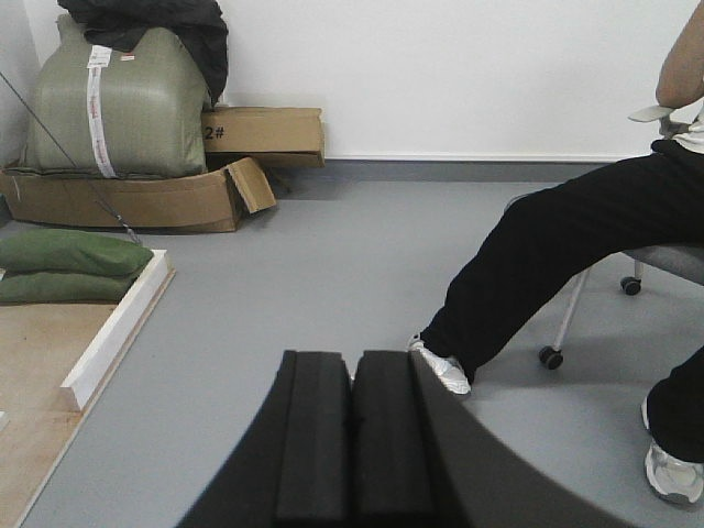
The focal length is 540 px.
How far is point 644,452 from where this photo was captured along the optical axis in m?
1.209

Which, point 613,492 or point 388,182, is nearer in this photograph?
point 613,492

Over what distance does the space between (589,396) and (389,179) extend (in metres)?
1.439

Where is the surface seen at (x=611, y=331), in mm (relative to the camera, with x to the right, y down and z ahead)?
(742, 240, 1577)

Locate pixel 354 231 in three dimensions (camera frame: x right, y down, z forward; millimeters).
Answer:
(14, -63, 2122)

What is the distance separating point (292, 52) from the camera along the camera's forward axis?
229.1 cm

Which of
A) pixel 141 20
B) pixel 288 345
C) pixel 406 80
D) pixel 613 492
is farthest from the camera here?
pixel 406 80

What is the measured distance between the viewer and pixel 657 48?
7.214 feet

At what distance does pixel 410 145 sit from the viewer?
97.52 inches

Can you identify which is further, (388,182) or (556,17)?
(388,182)

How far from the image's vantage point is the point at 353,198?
2.400 meters

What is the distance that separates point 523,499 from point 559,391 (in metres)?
1.428

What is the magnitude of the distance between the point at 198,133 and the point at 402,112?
88.5 cm

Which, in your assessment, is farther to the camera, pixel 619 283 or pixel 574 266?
pixel 619 283

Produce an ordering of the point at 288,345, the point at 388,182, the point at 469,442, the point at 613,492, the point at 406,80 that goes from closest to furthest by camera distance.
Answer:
the point at 469,442 < the point at 613,492 < the point at 288,345 < the point at 406,80 < the point at 388,182

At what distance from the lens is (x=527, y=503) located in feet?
0.236

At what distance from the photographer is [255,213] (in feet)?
7.468

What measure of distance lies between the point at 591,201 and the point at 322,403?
118.2cm

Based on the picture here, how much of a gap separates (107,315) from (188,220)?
21.18 inches

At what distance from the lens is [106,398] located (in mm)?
1356

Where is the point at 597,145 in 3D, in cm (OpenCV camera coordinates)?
(108.5, -45.0, 242.6)

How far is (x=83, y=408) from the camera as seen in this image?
4.286 ft

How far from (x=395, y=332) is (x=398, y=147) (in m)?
1.151
